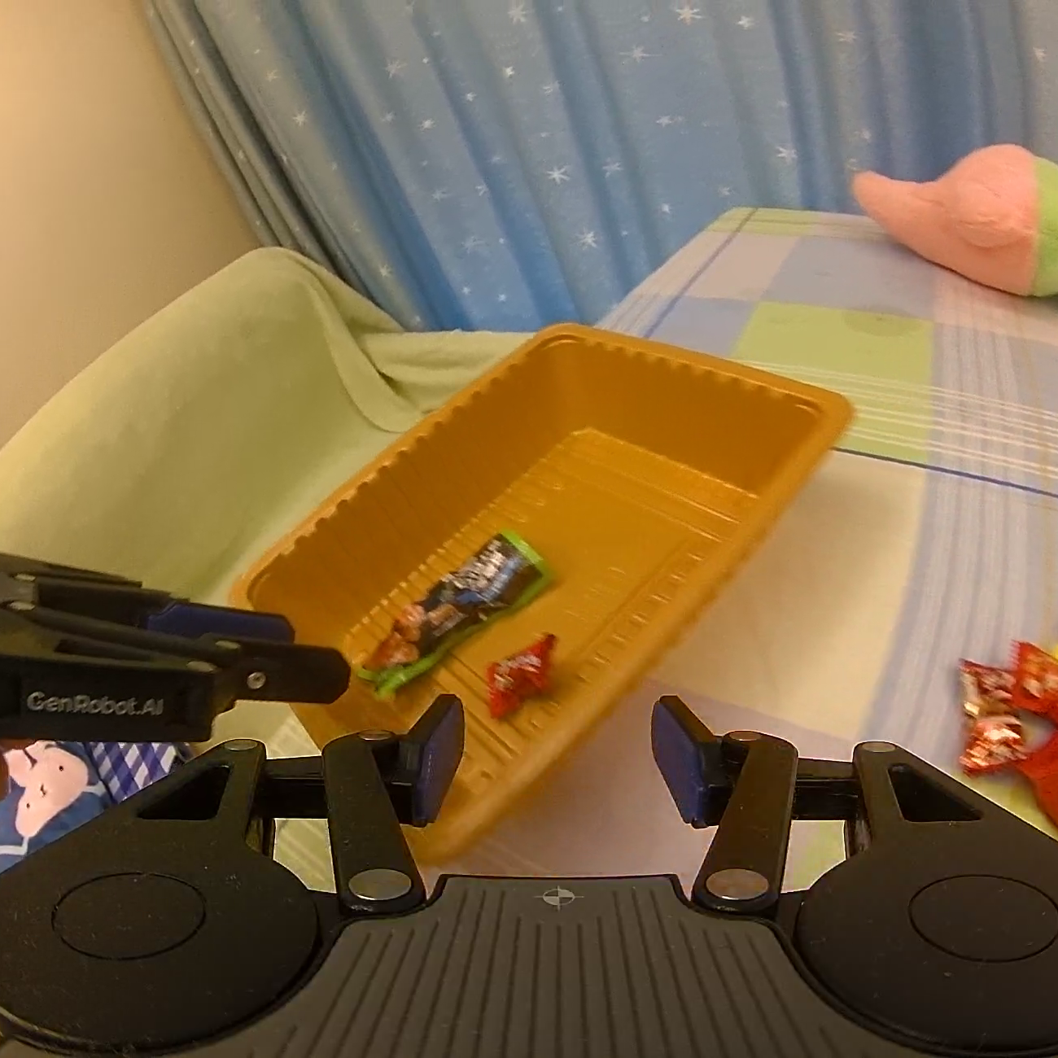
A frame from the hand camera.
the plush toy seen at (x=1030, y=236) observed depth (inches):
12.0
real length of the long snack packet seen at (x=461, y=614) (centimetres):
10.8
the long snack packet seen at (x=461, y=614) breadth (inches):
1.2
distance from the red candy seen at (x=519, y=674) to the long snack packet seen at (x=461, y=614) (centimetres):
5.3
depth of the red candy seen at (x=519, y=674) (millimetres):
271
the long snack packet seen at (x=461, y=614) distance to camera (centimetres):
30.6
